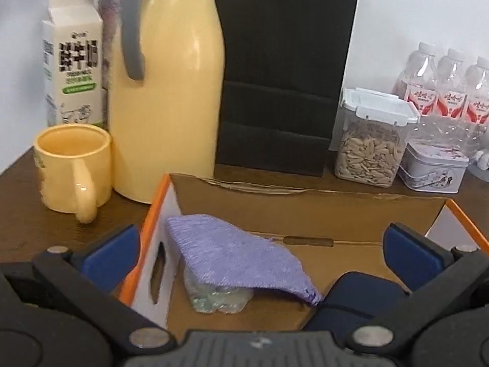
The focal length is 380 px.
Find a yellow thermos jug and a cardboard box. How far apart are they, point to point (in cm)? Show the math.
Yellow thermos jug: pixel (167, 57), depth ≈ 39.3 cm
Cardboard box: pixel (334, 232), depth ≈ 42.7 cm
Offset in the image plane ≈ 27.0 cm
Depth offset = 42.7 - 39.3 = 3.4 cm
Total distance = √(offset in the image plane² + depth offset²) = √(27.0² + 3.4²) = 27.2 cm
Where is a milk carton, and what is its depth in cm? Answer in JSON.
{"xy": [73, 29], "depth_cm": 45.6}
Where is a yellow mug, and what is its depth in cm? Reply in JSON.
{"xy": [79, 188], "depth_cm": 35.8}
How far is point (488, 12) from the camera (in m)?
0.613
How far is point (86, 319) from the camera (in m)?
0.065
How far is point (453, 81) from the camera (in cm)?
63.7
